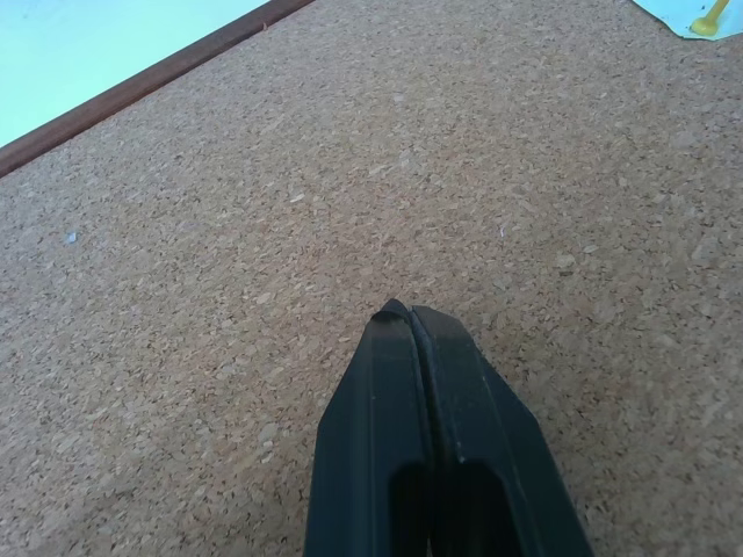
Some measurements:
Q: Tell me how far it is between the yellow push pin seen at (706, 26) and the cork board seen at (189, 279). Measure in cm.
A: 17.7 cm
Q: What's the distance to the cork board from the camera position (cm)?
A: 12.7 cm
